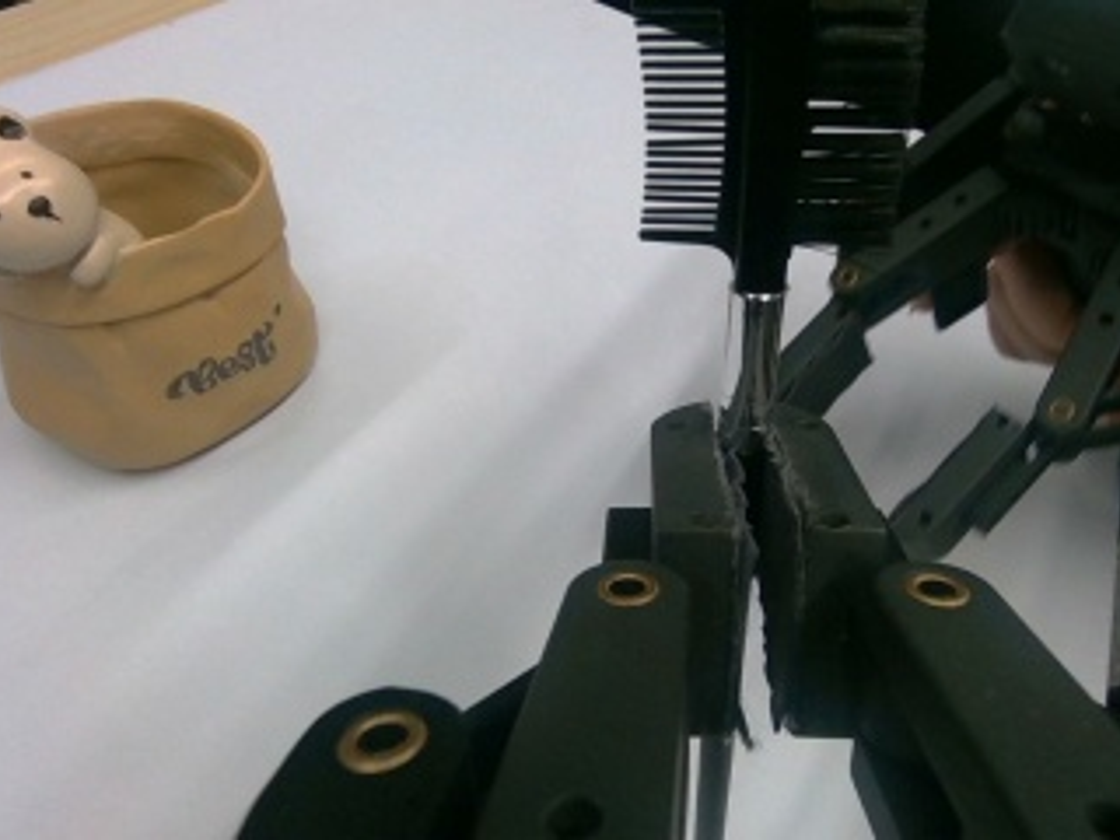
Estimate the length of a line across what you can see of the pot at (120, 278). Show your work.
True size ≈ 10.2 cm
Edges: (70, 110), (174, 462)
Size in the image = √((174 - 70)² + (462 - 110)²) = 367 px
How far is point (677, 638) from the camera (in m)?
0.07
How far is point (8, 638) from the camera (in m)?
0.20
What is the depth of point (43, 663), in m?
0.19
